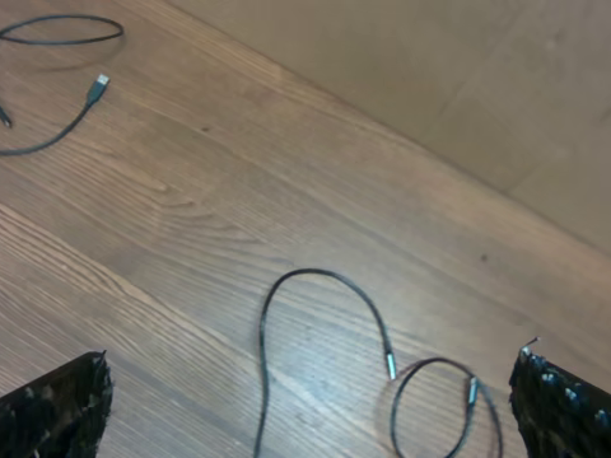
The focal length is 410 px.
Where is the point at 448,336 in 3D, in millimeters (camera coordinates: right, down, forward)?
(180, 135, 514)

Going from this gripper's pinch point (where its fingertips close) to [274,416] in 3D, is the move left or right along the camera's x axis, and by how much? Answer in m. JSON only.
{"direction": "left", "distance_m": 0.035}

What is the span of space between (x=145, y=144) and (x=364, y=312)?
0.354m

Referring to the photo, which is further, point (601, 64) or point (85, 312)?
point (85, 312)

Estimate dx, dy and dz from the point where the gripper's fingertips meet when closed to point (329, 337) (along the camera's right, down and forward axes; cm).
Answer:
(2.7, 9.5, 39.5)

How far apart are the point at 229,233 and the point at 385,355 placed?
0.240 meters

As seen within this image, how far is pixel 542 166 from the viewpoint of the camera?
530mm

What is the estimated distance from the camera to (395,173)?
1.928 feet

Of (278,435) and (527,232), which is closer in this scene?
(278,435)

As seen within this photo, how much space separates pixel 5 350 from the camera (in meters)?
0.434

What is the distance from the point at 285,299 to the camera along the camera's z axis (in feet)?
1.635

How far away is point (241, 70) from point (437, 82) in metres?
0.282

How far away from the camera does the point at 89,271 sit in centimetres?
47.5

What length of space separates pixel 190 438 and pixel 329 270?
24.1 cm

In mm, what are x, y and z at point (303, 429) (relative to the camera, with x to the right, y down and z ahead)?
(-2, 219, 451)

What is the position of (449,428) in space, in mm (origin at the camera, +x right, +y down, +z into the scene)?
(169, 232, 474)

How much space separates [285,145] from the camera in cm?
57.5

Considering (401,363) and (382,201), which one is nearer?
(401,363)

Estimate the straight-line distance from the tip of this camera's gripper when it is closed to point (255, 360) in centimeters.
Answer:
39.5

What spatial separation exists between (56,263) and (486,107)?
0.541 m

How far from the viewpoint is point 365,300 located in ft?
1.684

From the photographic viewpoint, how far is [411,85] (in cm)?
53.6

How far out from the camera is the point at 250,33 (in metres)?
0.606

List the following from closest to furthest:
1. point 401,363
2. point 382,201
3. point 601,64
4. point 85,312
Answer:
1. point 601,64
2. point 85,312
3. point 401,363
4. point 382,201

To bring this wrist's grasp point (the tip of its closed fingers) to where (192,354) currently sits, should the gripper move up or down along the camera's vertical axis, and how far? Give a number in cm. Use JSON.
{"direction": "down", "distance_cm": 10.5}

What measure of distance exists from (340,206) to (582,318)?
1.202ft

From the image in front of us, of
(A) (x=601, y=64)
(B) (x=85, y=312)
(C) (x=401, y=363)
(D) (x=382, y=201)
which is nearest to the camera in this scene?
(A) (x=601, y=64)
